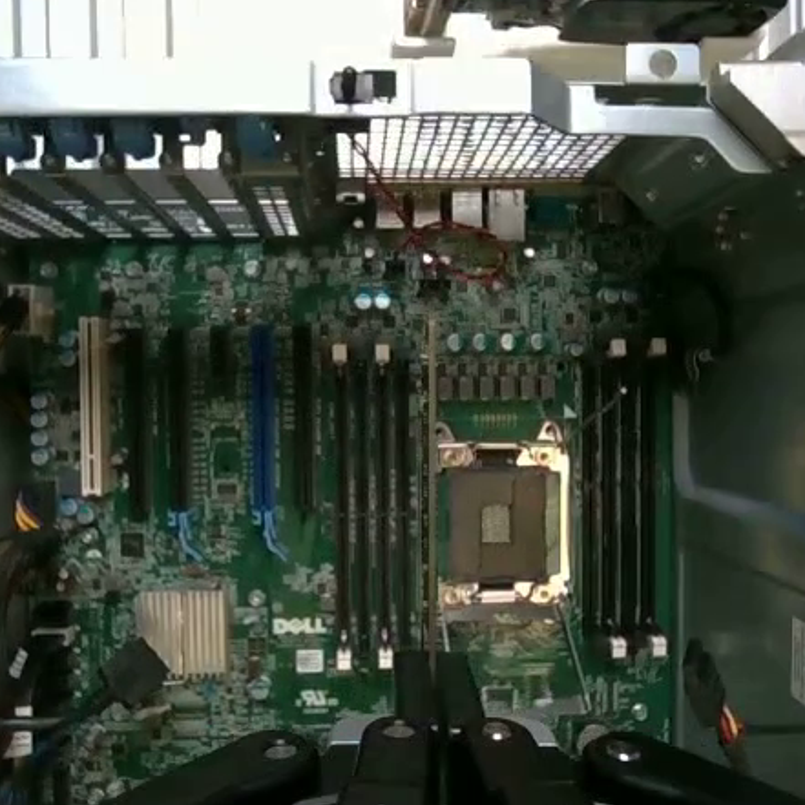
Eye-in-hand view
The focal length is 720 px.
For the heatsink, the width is 4.4 cm.
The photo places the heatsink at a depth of 35.8 cm.
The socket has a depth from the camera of 36.8 cm.
